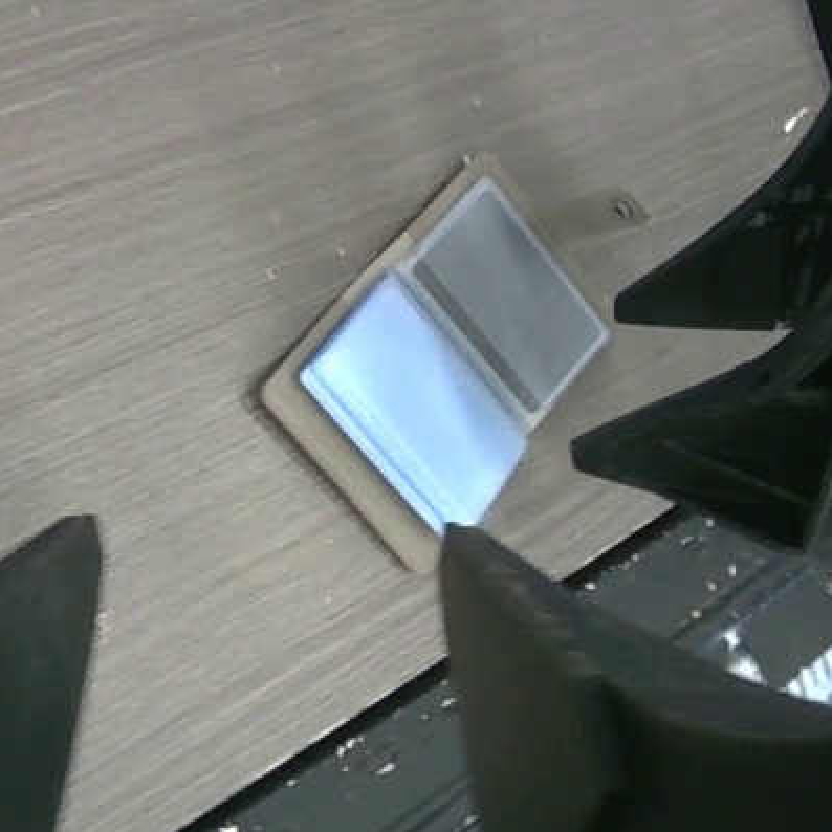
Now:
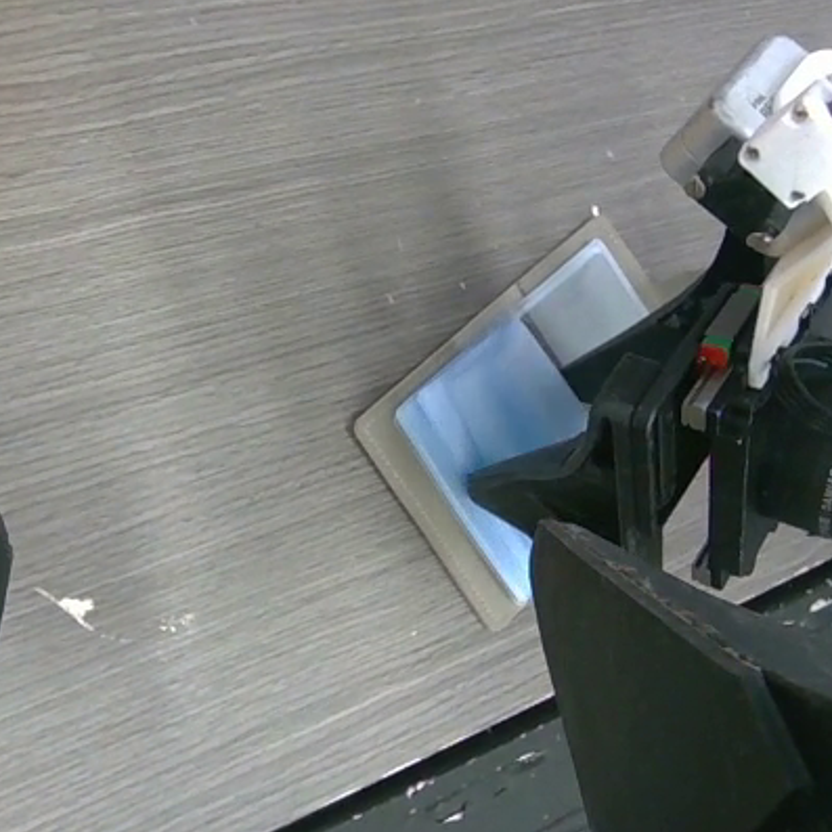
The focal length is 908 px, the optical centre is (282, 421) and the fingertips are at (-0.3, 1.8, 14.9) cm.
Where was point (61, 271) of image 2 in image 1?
out of view
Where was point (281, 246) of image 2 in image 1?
[153, 233]
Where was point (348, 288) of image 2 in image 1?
[226, 268]
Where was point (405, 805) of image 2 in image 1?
[337, 764]
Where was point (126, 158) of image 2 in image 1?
out of view
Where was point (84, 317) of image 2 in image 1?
out of view
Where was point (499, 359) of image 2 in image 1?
[388, 318]
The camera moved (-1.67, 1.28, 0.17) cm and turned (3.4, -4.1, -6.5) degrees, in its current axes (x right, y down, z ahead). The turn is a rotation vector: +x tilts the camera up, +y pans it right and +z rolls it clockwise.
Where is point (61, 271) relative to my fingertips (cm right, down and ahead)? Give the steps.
In image 1: out of view, so can't triangulate
Depth ≈ 31.1 cm
Right of the camera = (x − centre x) × depth ÷ focal length = (61 − 282) × 31.1 ÷ 908 = -7.6 cm
Down from the camera = (y − centre y) × depth ÷ focal length = (271 − 421) × 31.1 ÷ 908 = -5.1 cm
Offset = (right, down, depth) − fingertips = (-7.6, -5.1, 31.1) − (-0.3, 1.8, 14.9) = (-7.3, -6.9, 16.2) cm
Between the fingers? no
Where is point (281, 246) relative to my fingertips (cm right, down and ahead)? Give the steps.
In image 1: (153, 233)
Lens distortion: small
Without the rotation = (153, 233) rotated by (-3.4, 4.1, 6.5) degrees = (238, 280)
Disparity in x = 238 − 281 = -43 px
Pixels from centre = 238 − 282 = -44 px
Depth = (focal length × move right − pixels from centre × move ahead) ÷ disparity = (908 × (-1.67) − (-44) × 0.17) ÷ (-43) = (-1516.36 − (-7.48)) ÷ (-43) = -1508.88 ÷ (-43) = 35.1 cm
Right of the camera = (x − centre x) × depth ÷ focal length = (281 − 282) × 35.1 ÷ 908 = 0.0 cm
Down from the camera = (y − centre y) × depth ÷ focal length = (246 − 421) × 35.1 ÷ 908 = -6.8 cm
Offset = (right, down, depth) − fingertips = (0.0, -6.8, 35.1) − (-0.3, 1.8, 14.9) = (0.3, -8.6, 20.2) cm
Between the fingers? no
